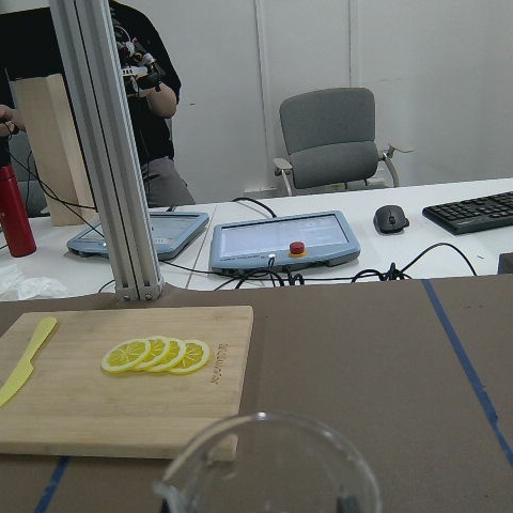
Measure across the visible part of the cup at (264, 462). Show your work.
Real span ≈ 16.7 cm
Edges: (171, 462), (366, 462)
Apparent span = 366 − 171 = 195 px
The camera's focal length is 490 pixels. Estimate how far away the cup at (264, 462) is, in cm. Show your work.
Depth = focal length × real span / apparent span = 490 × 16.7 / 195 = 42.0 cm
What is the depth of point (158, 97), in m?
1.622
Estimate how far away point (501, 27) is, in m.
2.227
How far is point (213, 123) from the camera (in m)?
2.520
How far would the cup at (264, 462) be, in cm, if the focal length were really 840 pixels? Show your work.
Depth = focal length × real span / apparent span = 840 × 16.7 / 195 = 71.9 cm
